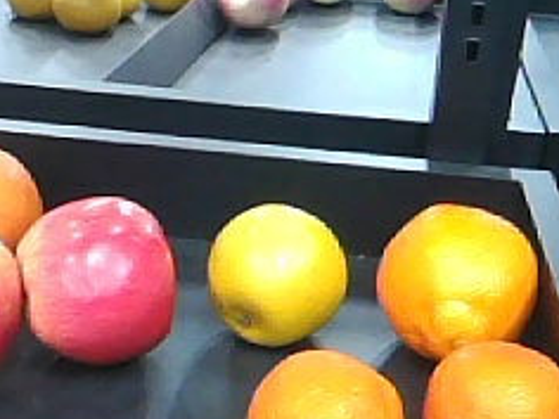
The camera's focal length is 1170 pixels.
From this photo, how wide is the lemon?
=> 8.1 centimeters.
